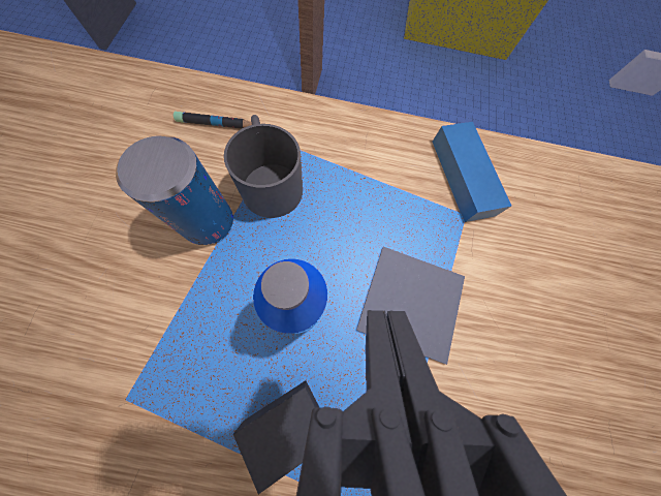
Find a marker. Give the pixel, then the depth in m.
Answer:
[211,120], 0.375 m

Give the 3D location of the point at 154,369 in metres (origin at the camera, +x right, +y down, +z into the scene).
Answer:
(-0.190, 0.131, 0.285)

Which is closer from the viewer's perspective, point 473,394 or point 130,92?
point 473,394

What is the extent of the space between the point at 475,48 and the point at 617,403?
225.2 cm

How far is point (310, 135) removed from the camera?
1.289 ft

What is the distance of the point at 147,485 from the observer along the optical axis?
0.838ft

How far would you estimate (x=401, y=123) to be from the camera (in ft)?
1.35

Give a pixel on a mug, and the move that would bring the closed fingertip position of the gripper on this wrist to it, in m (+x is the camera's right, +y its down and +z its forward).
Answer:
(265, 165), offset (-0.112, -0.148, 0.255)

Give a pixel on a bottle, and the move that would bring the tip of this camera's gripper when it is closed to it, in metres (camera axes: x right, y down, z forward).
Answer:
(288, 293), offset (-0.049, -0.005, 0.056)

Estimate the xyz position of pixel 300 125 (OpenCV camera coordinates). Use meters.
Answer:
(-0.046, -0.184, 0.397)

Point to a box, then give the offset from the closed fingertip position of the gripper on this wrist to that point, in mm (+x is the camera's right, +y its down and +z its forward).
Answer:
(276, 436), offset (-71, 135, 127)

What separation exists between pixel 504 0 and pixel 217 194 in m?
2.20

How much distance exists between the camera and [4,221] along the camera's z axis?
32.4cm

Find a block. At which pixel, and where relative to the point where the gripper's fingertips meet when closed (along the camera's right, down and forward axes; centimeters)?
(470, 172), offset (16.4, -13.6, 24.3)

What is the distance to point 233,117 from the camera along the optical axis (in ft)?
1.29

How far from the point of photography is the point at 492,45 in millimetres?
1776

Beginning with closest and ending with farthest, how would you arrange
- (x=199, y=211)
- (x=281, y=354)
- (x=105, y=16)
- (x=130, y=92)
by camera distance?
(x=199, y=211)
(x=281, y=354)
(x=130, y=92)
(x=105, y=16)

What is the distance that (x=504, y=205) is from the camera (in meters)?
0.34

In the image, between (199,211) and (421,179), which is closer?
(199,211)

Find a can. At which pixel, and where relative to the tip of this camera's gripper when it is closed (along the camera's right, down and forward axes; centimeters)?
(175, 188), offset (-15.2, -8.4, 10.9)

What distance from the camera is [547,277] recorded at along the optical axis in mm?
349

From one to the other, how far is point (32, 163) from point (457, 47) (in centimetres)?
232.2

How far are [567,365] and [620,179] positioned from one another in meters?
0.31
